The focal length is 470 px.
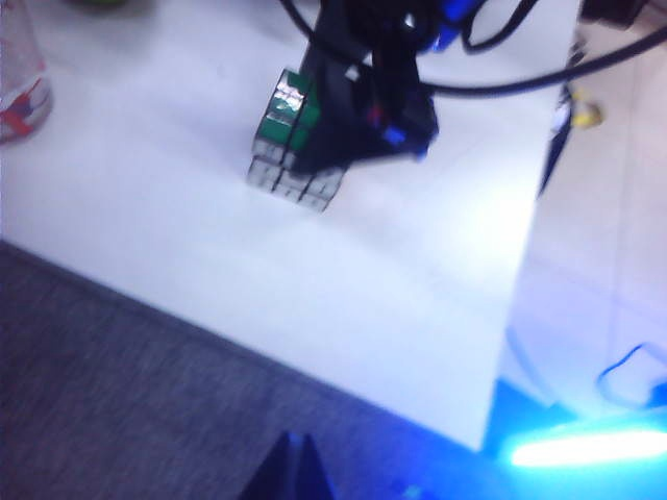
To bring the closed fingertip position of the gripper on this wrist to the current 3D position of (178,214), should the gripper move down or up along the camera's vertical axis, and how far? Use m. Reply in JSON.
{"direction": "up", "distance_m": 0.062}

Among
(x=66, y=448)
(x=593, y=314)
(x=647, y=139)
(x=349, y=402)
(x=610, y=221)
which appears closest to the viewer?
(x=66, y=448)

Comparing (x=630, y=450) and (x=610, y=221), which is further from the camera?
(x=610, y=221)

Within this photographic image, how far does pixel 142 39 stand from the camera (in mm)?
347

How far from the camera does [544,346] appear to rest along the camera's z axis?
122.5cm

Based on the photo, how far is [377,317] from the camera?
1.045 ft

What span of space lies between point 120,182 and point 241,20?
17.1 cm

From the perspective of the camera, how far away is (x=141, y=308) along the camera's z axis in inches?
10.60

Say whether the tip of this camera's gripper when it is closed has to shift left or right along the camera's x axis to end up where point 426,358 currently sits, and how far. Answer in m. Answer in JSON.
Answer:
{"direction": "right", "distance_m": 0.066}

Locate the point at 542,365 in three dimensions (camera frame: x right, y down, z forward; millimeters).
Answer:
(505, 288, 1202)

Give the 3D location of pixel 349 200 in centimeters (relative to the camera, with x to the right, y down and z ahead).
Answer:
(0.5, -3.7, 34.6)

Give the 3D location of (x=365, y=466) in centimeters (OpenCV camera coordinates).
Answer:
(1.2, 11.7, 25.9)

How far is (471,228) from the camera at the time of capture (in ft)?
1.20

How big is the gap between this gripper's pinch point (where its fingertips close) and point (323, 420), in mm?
179

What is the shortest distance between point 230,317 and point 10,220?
138mm

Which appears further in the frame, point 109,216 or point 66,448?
point 109,216

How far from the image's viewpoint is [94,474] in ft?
0.74

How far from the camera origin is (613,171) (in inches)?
60.86

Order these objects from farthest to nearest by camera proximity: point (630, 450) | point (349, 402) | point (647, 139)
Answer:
point (647, 139)
point (630, 450)
point (349, 402)

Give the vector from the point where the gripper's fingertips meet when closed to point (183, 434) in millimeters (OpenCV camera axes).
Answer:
(-72, 56, 148)

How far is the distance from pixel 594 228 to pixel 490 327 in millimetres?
1271

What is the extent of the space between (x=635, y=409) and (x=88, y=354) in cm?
136.9

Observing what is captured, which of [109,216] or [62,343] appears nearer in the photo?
[62,343]

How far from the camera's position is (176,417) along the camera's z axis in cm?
24.5

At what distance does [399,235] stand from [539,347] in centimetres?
102.1

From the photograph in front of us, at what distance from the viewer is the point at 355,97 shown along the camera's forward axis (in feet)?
0.68

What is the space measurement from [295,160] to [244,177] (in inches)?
2.14
